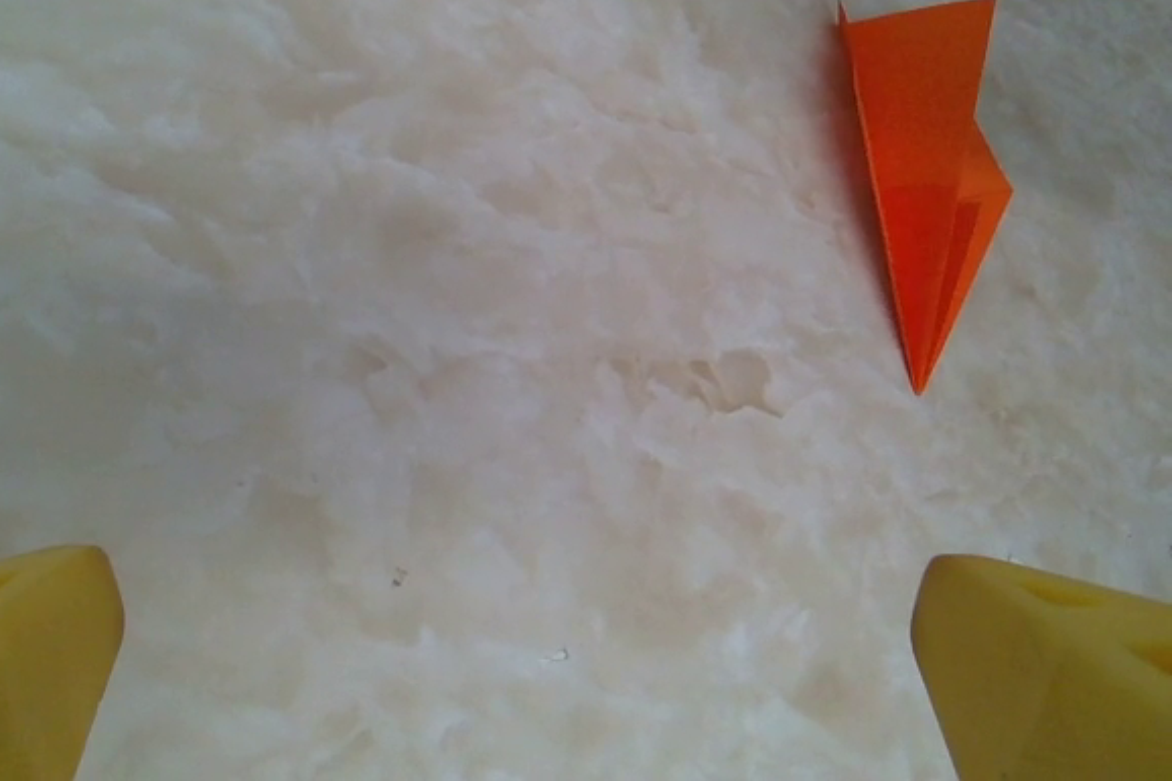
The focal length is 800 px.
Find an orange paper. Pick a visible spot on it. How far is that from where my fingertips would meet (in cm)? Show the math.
Where the fingertips would meet: at (516, 592), depth ≈ 9.4 cm
Orange paper: at (939, 183), depth ≈ 36.8 cm
Ahead = object depth - fingertip depth = 36.8 - 9.4 = 27.4 cm
Right of the fingertips ≈ 19.9 cm
Down from the fingertips ≈ -8.9 cm
Straight-line distance = sqrt(ahead^2 + right^2 + down^2) = sqrt(27.4^2 + 19.9^2 + (-8.9)^2) = 35.0 cm
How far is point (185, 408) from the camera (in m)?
0.228
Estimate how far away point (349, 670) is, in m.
0.222
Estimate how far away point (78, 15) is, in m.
0.257
